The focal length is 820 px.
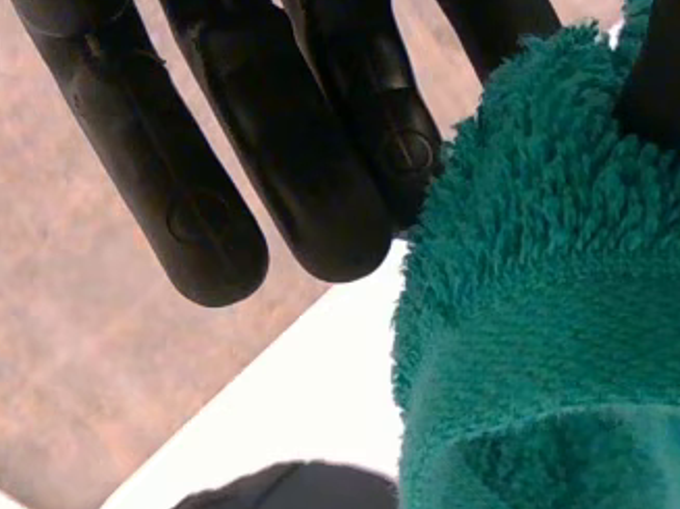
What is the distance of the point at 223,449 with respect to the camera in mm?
719

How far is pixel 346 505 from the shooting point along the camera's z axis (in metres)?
0.466

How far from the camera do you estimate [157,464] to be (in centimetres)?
77.1

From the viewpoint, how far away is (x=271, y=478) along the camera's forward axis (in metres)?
0.496

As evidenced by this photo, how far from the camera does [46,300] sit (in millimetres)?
724

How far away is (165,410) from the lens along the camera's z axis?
0.794m

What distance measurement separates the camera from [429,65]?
0.757 m

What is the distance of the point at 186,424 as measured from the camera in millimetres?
795

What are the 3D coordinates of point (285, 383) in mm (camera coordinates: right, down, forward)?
(-46, 114, 727)

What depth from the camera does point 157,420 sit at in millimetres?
795

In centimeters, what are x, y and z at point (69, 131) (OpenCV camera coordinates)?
(-21.3, -9.7, 68.3)
